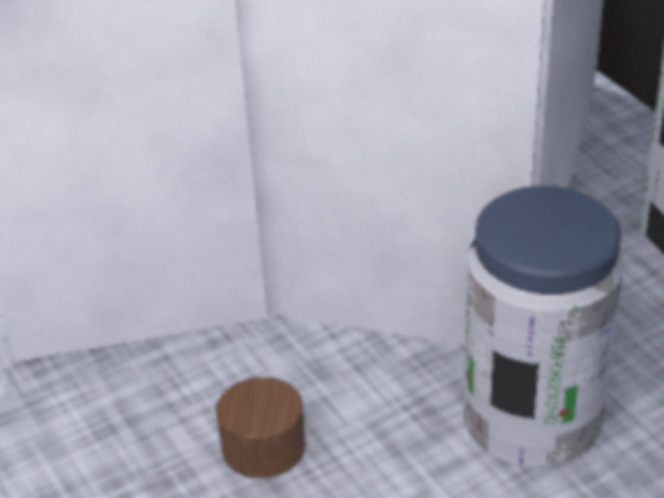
> Need to know the nearer one: the surface at 501,257 or the surface at 100,284.
The surface at 501,257
> How far back from the lens is the jar located at 540,323?
61.2 cm
> Say the depth of the surface at 21,178.
68.7 cm
> I need the actual distance from the jar located at 540,323 to the surface at 104,24, not the on-screen one.
24.7 cm
